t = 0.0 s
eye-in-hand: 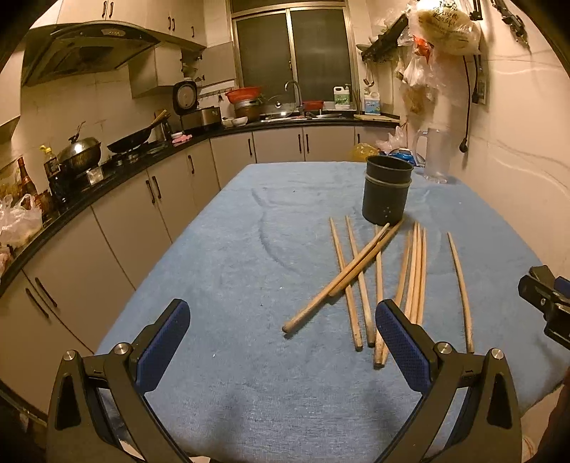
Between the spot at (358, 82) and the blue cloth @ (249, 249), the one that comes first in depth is the blue cloth @ (249, 249).
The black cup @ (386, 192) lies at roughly 307 millimetres from the camera.
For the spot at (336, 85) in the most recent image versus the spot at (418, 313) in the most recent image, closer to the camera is the spot at (418, 313) in the most recent image.
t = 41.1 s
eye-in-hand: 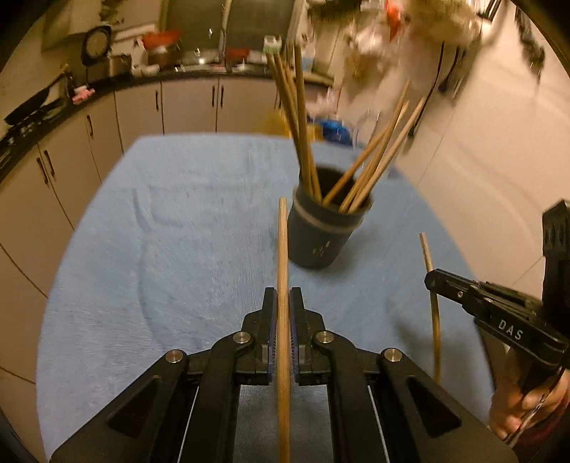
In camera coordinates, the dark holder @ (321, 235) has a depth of 236 millimetres.
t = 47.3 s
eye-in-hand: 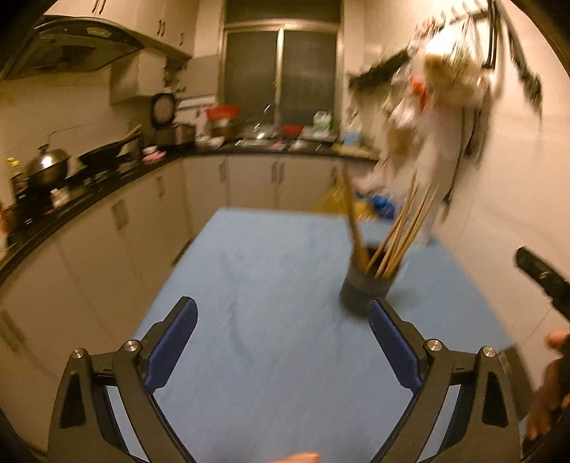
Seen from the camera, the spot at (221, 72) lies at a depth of 1544 millimetres.
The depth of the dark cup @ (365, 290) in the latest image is 298 millimetres.
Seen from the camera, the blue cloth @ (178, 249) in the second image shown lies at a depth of 248 millimetres.
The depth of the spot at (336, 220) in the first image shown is 366 millimetres.
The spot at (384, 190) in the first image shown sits 306 millimetres from the camera.
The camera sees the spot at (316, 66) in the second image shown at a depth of 1283 millimetres.
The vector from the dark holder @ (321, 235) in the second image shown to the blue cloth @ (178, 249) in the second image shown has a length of 170 millimetres.
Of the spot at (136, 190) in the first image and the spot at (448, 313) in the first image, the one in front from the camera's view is the spot at (448, 313) in the first image.
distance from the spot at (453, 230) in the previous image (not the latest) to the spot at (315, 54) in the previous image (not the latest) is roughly 1594 millimetres
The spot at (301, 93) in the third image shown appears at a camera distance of 1707 millimetres.
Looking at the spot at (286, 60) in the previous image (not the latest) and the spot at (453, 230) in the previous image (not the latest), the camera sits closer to the spot at (453, 230) in the previous image (not the latest).
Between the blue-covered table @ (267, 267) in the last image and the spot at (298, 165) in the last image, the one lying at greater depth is the spot at (298, 165) in the last image.
